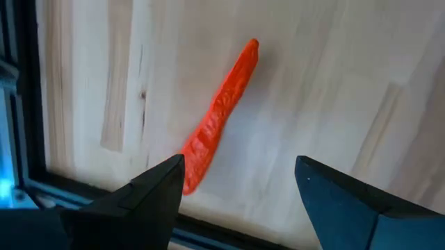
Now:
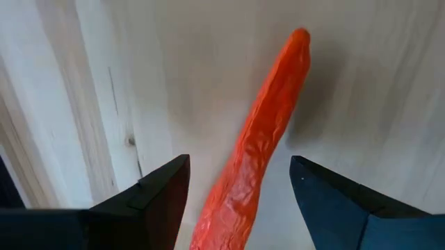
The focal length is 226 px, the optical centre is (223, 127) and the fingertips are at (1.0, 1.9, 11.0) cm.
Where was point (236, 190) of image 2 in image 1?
[206, 128]
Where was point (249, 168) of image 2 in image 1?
[215, 115]
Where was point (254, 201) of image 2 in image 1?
[216, 139]
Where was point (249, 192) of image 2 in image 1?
[213, 132]
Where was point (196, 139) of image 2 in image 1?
[185, 100]
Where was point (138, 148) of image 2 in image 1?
[147, 101]
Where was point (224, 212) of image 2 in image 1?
[196, 143]
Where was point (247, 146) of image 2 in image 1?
[217, 100]
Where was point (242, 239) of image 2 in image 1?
[204, 166]
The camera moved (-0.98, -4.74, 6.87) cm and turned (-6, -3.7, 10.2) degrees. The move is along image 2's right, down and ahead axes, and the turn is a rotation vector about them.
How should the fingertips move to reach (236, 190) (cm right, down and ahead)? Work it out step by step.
In image 1: (206, 128)
Lens distortion: small
With the camera's turn undone = (206, 128) rotated by (6, 3.7, -10.2) degrees = (219, 106)
Parallax in y = 106 − 190 = -84 px
Pixels from centre = 106 − 127 = -21 px
Depth = (focal length × move down − pixels from centre × move ahead) / parallax = (226 × (-4.74) − (-21) × 6.87) / (-84) = (-1071.24 − (-144.27)) / (-84) = -926.97 / (-84) = 11.0 cm
Right of the camera = (x − centre x) × depth / focal length = (236 − 223) × 11.0 / 226 = 0.6 cm
Down from the camera = (y − centre y) × depth / focal length = (190 − 127) × 11.0 / 226 = 3.1 cm
Offset = (right, down, depth) − fingertips = (0.6, 3.1, 11.0) − (1.0, 1.9, 11.0) = (-0.4, 1.2, 0.0) cm
Is that point where the fingertips would close? maybe
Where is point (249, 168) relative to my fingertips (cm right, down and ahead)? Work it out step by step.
In image 1: (215, 115)
Lens distortion: small
With the camera's turn undone = (215, 115) rotated by (6, 3.7, -10.2) degrees = (225, 92)
Parallax in y = 92 − 168 = -76 px
Pixels from centre = 92 − 127 = -35 px
Depth = (focal length × move down − pixels from centre × move ahead) / parallax = (226 × (-4.74) − (-35) × 6.87) / (-76) = (-1071.24 − (-240.45)) / (-76) = -830.79 / (-76) = 10.9 cm
Right of the camera = (x − centre x) × depth / focal length = (249 − 223) × 10.9 / 226 = 1.3 cm
Down from the camera = (y − centre y) × depth / focal length = (168 − 127) × 10.9 / 226 = 2.0 cm
Offset = (right, down, depth) − fingertips = (1.3, 2.0, 10.9) − (1.0, 1.9, 11.0) = (0.3, 0.1, -0.1) cm
Is that point where the fingertips would close? yes
